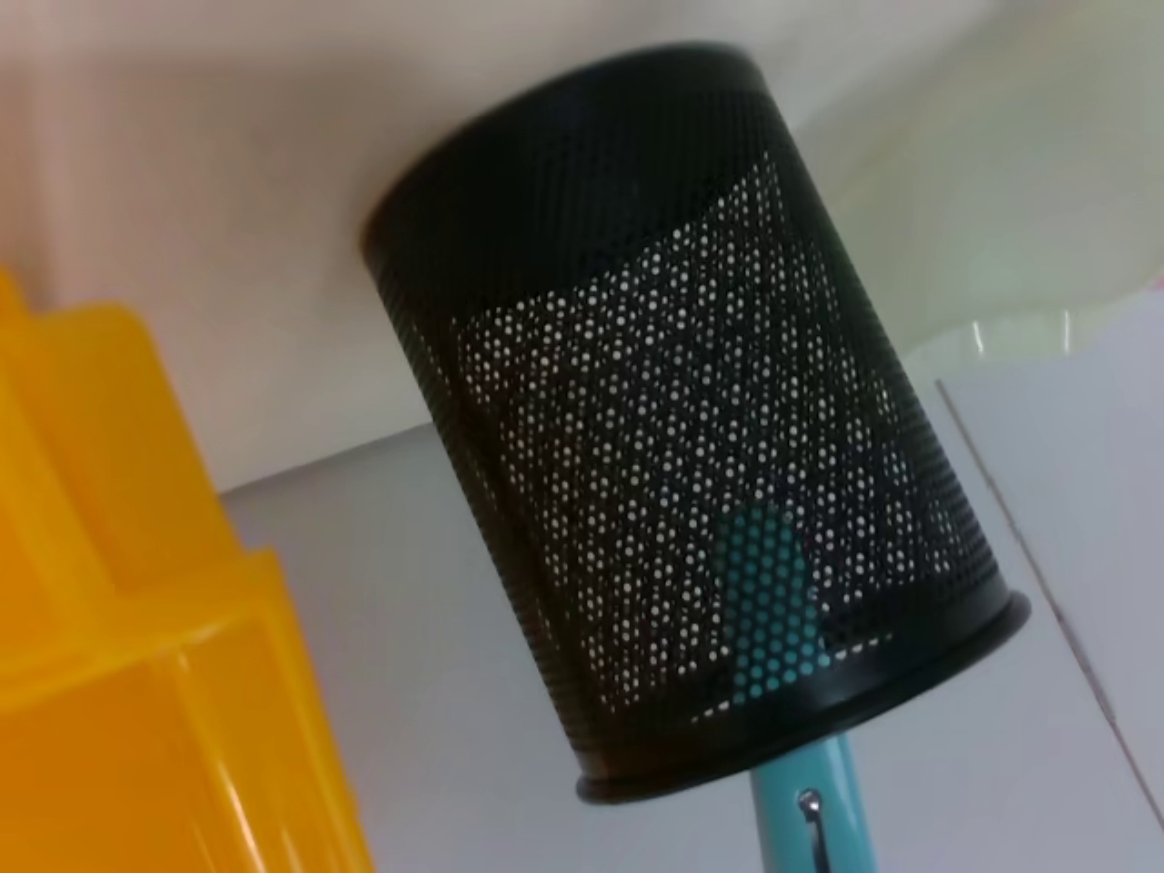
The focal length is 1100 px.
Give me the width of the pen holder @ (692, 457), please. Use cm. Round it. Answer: About 8cm.
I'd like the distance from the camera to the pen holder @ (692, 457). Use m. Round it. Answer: About 0.16m.
